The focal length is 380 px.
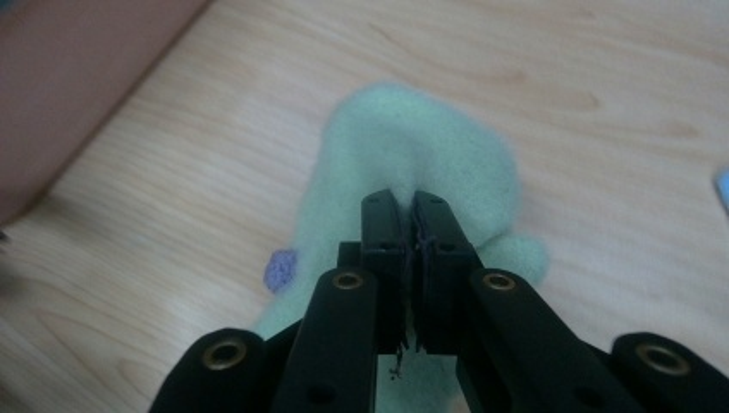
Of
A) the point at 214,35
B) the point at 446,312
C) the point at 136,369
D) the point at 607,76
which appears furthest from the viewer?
the point at 214,35

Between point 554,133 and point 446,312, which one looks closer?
point 446,312

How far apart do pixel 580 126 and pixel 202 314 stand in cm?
21.5

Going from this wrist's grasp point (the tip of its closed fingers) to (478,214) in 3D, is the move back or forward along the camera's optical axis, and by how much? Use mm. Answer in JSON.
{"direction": "forward", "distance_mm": 56}

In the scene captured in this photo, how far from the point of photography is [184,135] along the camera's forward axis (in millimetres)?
210

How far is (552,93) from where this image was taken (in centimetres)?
20.8

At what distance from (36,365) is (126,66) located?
0.158 meters

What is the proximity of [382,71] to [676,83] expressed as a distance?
0.538 ft

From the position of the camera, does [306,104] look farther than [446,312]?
Yes

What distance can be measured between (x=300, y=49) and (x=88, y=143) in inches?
5.26

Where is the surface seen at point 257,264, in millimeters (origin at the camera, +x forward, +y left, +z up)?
(181, 52, -28)

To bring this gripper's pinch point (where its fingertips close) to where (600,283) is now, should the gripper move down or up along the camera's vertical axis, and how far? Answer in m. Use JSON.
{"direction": "down", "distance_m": 0.029}

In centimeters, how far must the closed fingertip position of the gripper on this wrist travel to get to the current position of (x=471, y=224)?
6.7

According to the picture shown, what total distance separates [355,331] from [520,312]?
0.028 meters

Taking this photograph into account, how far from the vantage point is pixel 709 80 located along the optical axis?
20.6 centimetres

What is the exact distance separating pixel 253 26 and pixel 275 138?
0.086 meters

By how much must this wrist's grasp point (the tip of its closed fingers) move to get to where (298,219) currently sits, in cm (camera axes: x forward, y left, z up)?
(7.2, 4.1, 0.0)

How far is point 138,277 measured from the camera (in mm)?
181

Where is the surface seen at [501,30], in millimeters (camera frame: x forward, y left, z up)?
(227, -84, 107)

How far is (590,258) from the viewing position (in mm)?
173

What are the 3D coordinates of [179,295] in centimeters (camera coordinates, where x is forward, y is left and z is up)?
(17.7, 8.8, -4.2)

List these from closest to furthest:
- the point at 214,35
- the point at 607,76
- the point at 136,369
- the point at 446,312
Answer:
the point at 446,312 → the point at 136,369 → the point at 607,76 → the point at 214,35

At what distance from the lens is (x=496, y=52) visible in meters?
0.221

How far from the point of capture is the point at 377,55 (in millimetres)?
224

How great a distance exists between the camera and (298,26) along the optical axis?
236 millimetres

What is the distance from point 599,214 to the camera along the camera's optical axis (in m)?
0.181
